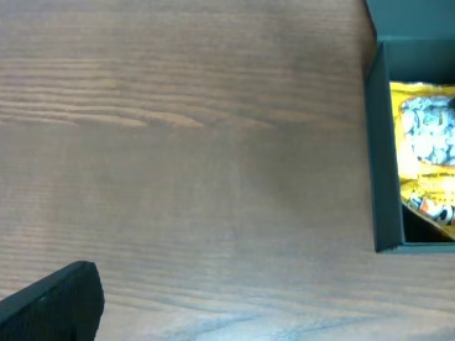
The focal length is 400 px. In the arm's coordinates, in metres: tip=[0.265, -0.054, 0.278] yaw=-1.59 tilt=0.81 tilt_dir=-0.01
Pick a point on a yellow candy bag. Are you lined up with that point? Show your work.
Yellow candy bag: at (439, 137)
Where the gripper would land if lowered straight down: (281, 289)
Error right in the image ≈ 0.146 m
Error up in the image ≈ 0.136 m
Image right, in the arm's axes = (cos(yaw), sin(yaw)) = (cos(-1.59), sin(-1.59)) = (-0.019, -1.000)
Image up, in the arm's axes = (-sin(yaw), cos(yaw)) = (1.000, -0.019)
Move = error right · image right + error up · image up = 0.146 · (-0.019, -1.000) + 0.136 · (1.000, -0.019) = (0.133, -0.149) m
New position = tip + move = (0.265, -0.054) + (0.133, -0.149) = (0.398, -0.203) m
Distance to move = √(0.133² + (-0.149)²) = 0.200 m
Lined up (within 0.02 m)? 0.200 ≥ 0.02, so no
